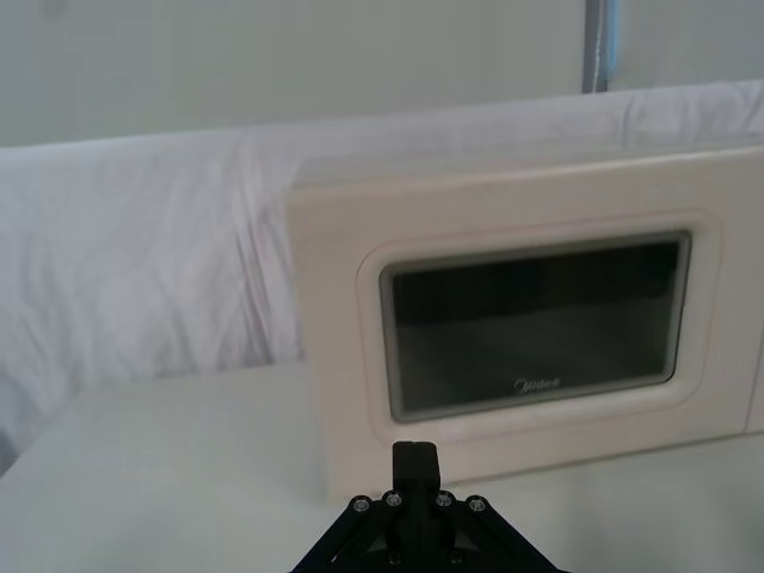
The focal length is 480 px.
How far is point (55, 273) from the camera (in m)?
0.62
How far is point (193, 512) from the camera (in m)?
0.39
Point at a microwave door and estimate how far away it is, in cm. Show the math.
Position in the image: (537, 324)
Edge pixels: (386, 344), (680, 311)
Size in the image = √((680 - 386)² + (344 - 311)²) = 296 px
True size ≈ 22.7 cm
Distance from the camera = focal length · true size / size in the image = 480 · 22.7 / 296 = 36.8 cm
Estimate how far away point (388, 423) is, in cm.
34.8
